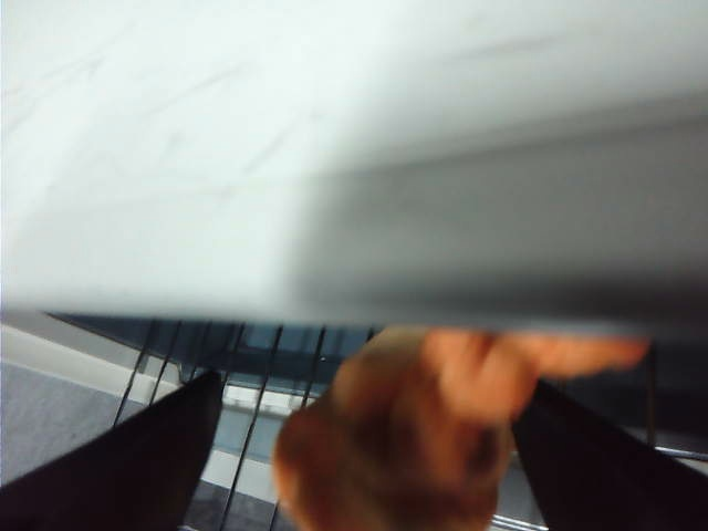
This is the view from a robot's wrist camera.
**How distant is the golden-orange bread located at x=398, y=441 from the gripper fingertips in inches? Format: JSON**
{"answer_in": 0.9}

